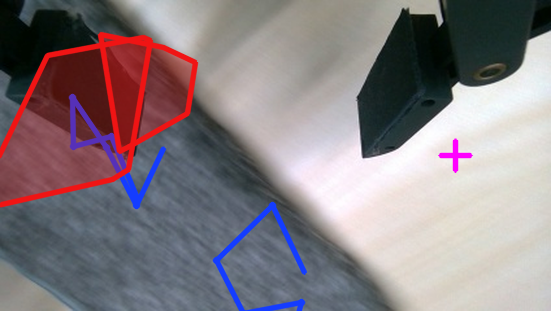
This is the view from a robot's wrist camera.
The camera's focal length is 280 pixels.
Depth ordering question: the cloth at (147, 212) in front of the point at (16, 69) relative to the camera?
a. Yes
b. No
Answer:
b.
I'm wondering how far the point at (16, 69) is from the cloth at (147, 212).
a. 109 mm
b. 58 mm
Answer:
a.
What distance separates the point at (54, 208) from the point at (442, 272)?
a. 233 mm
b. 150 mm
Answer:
a.
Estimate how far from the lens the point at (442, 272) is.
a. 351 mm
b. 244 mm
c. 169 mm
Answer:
c.
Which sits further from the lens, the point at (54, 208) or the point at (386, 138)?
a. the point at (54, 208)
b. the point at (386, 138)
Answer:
a.
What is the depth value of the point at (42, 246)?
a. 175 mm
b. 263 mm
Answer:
a.
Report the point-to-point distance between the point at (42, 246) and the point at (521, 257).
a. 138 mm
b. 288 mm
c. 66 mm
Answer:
b.
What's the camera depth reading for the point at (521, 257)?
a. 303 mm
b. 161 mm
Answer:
b.
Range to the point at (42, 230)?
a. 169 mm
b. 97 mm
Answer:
a.
